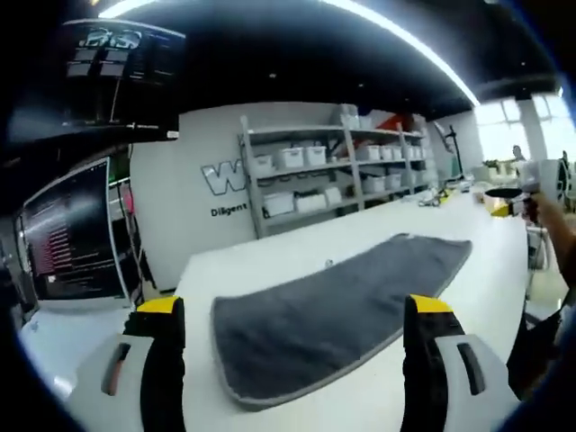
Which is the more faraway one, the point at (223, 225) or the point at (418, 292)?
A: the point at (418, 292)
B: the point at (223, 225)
B
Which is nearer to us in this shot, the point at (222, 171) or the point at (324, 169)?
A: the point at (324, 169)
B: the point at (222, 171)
B
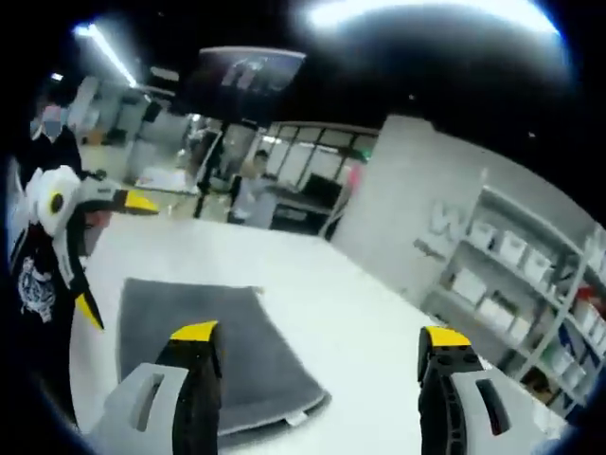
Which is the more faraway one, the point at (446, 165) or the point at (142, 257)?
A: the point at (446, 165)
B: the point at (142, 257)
A
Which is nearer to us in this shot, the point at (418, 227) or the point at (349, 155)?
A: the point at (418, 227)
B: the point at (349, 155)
A
